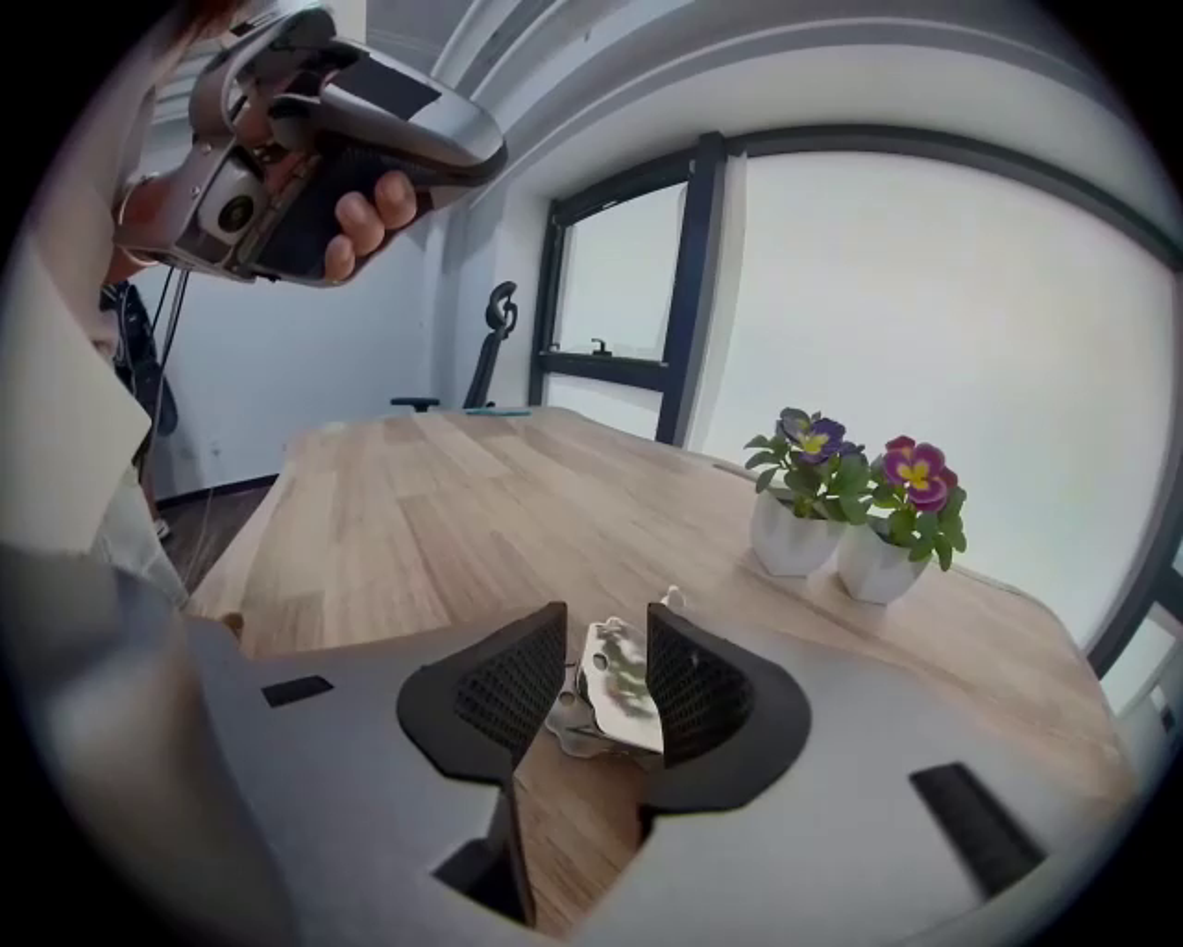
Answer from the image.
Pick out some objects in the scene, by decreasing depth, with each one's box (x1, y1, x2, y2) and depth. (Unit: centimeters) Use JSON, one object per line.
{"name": "black office chair", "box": [390, 281, 518, 412], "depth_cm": 94.4}
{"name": "white flower pot", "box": [750, 492, 847, 577], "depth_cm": 21.7}
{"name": "purple pansy plant", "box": [747, 409, 871, 523], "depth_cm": 17.9}

